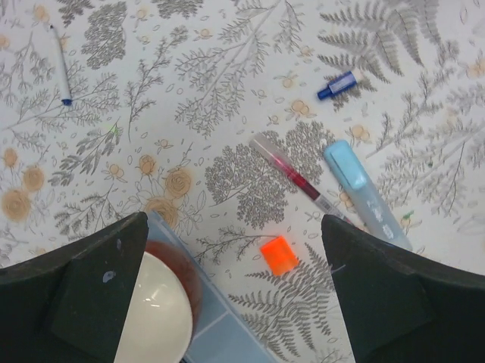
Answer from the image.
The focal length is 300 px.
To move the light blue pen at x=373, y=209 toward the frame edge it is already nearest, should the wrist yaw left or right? left
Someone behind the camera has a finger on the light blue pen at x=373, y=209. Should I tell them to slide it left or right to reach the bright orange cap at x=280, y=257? left
